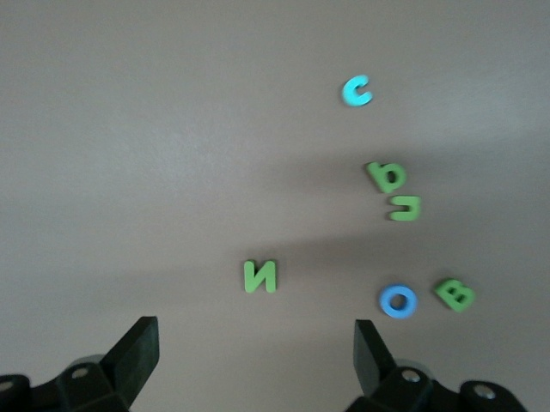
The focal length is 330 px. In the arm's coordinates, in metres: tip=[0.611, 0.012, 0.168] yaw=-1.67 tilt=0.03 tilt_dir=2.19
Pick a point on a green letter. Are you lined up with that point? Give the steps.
Green letter: at (266, 274)
Where the gripper would land: (271, 252)
Gap right in the picture ≈ -0.005 m
Gap up in the picture ≈ -0.022 m
Picture right, in the arm's axes = (cos(yaw), sin(yaw)) = (cos(-1.67), sin(-1.67)) = (-0.099, -0.995)
Picture up, in the arm's axes = (-sin(yaw), cos(yaw)) = (0.995, -0.099)
Move = gap right × picture right + gap up × picture up = -0.005 × (-0.099, -0.995) + (-0.022) × (0.995, -0.099) = (-0.021, 0.007) m
New position = tip + move = (0.611, 0.012) + (-0.021, 0.007) = (0.590, 0.019) m
Length of the move = √((-0.021)² + 0.007²) = 0.022 m
Lined up (within 0.02 m)? 0.022 ≥ 0.02, so no
